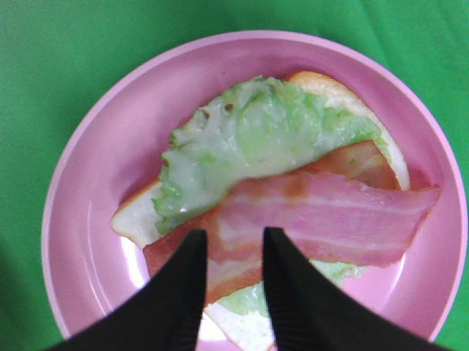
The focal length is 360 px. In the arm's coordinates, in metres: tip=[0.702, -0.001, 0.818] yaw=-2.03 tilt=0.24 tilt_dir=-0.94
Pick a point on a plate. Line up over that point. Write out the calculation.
Plate: at (95, 270)
Where the gripper would land: (218, 209)
Error right in the image ≈ -0.061 m
Error up in the image ≈ -0.037 m
Image right, in the arm's axes = (cos(yaw), sin(yaw)) = (cos(-2.03), sin(-2.03)) = (-0.443, -0.896)
Image up, in the arm's axes = (-sin(yaw), cos(yaw)) = (0.896, -0.443)
Move = error right * image right + error up * image up = -0.061 * (-0.443, -0.896) + (-0.037) * (0.896, -0.443) = (-0.006, 0.071) m
New position = tip + move = (0.702, -0.001) + (-0.006, 0.071) = (0.696, 0.070) m
Length of the move = sqrt((-0.006)^2 + 0.071^2) = 0.071 m
Lined up before moving (within 0.02 m)? 0.071 >= 0.02, so no
